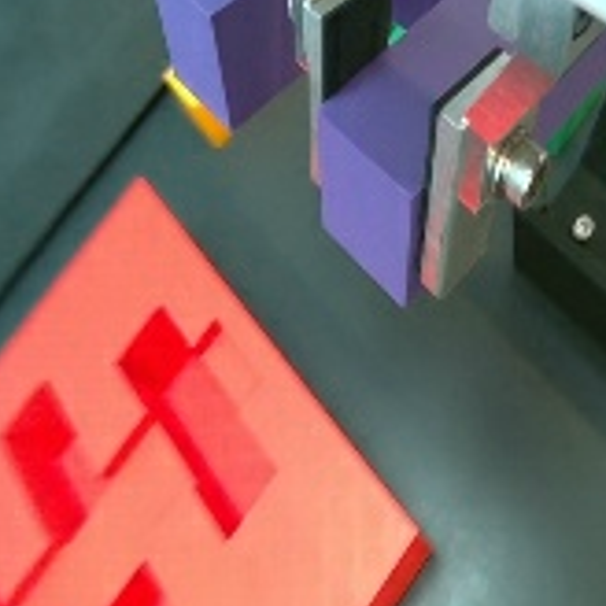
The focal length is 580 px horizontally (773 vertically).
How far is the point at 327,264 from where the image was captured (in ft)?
1.187

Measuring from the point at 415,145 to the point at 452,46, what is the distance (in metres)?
0.031

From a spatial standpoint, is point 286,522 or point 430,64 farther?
point 286,522

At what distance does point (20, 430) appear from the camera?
0.343 m

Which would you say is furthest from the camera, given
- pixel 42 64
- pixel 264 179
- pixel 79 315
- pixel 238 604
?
pixel 42 64

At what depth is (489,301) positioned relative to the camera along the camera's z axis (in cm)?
31.9

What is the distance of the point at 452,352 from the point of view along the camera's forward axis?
0.317 meters

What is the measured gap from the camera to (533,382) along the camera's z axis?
0.297 metres

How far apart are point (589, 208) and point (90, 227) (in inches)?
13.36

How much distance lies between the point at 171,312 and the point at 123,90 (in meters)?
0.183

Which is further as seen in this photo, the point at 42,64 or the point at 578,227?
the point at 42,64

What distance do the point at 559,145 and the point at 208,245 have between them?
22.8cm

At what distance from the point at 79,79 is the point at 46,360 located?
17.4 centimetres

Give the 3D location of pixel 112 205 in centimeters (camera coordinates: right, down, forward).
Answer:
(-13.8, -5.3, 43.9)

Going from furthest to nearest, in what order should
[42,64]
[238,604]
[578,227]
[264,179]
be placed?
[42,64]
[264,179]
[578,227]
[238,604]

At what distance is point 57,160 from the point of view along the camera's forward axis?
0.439 metres

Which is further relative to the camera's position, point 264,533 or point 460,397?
point 460,397

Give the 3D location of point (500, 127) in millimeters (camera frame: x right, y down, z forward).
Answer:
(39, -26, 111)

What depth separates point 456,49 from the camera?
15.1 cm

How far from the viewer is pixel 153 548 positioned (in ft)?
0.927

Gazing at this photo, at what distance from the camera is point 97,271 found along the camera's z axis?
1.142ft

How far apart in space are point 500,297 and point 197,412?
184 mm

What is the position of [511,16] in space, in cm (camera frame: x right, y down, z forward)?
(4.0, -4.1, 10.9)
